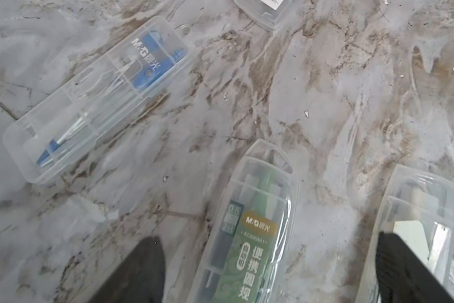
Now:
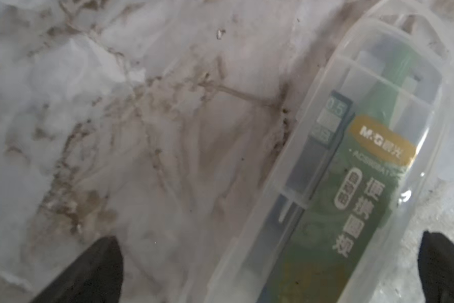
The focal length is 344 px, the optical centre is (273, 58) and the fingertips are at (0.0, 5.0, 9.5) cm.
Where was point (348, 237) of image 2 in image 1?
[246, 286]
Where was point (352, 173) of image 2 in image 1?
[245, 246]
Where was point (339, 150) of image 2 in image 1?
[236, 234]
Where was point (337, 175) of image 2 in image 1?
[236, 249]
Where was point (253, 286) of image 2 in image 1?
out of view
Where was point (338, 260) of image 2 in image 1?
out of view
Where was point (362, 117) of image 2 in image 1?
[247, 212]
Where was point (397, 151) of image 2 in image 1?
[267, 227]
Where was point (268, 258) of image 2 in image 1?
out of view
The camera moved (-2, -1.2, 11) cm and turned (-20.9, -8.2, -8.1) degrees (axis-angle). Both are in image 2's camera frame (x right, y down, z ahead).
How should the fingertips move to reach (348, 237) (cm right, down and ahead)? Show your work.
Same point in image 1: (246, 286)
Lens distortion: small, but non-square pixels can throw off triangulation
Depth by eye ≈ 11.1 cm
Right of the camera ≈ 2.4 cm
Down from the camera ≈ 5.4 cm
From the fingertips = (right, down, depth) - fingertips = (2.4, 5.4, 11.1) - (0.0, 5.0, 9.5) = (2.4, 0.4, 1.6) cm
Between the fingers? maybe
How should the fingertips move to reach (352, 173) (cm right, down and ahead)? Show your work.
Same point in image 1: (245, 246)
Lens distortion: small
Without the rotation = (245, 246) rotated by (20.9, 8.2, 8.1) degrees = (280, 103)
Shift in x = 280 - 352 = -72 px
Pixels from centre = 280 - 273 = 7 px
Depth = (focal length * move right - pixels from centre * move ahead) / shift = (344 * (-2) - 7 * 11) / (-72) = (-688 - 77) / (-72) = -765 / (-72) = 10.6 cm
Right of the camera ≈ 2.5 cm
Down from the camera ≈ 3.3 cm
From the fingertips = (right, down, depth) - fingertips = (2.5, 3.3, 10.6) - (0.0, 5.0, 9.5) = (2.5, -1.7, 1.1) cm
Between the fingers? no
